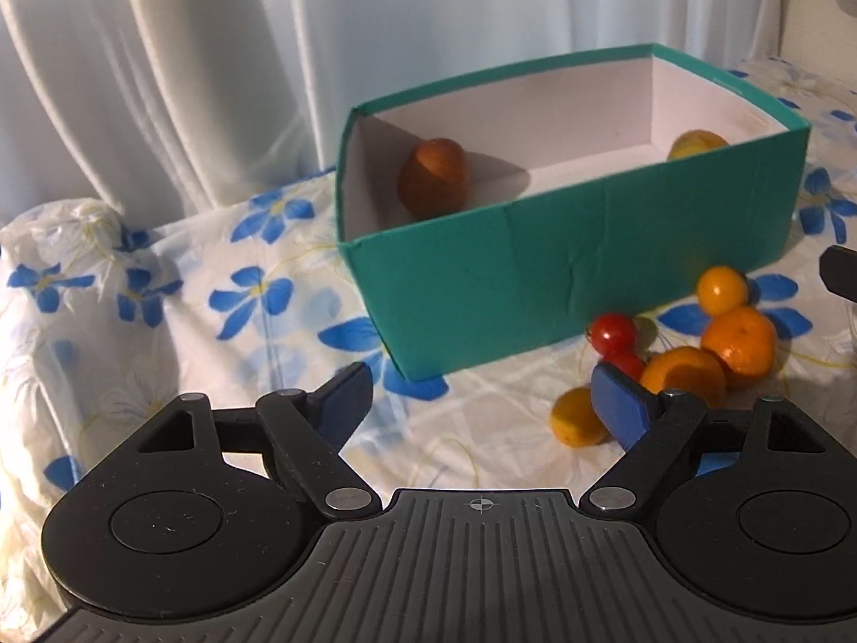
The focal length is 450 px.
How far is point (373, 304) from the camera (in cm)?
21.2
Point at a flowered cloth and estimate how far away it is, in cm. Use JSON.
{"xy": [179, 297], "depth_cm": 36.4}
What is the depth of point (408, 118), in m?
0.356
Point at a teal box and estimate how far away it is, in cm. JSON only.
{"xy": [574, 249], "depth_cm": 21.5}
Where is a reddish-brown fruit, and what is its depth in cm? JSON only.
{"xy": [432, 177], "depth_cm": 33.4}
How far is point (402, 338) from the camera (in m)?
0.231
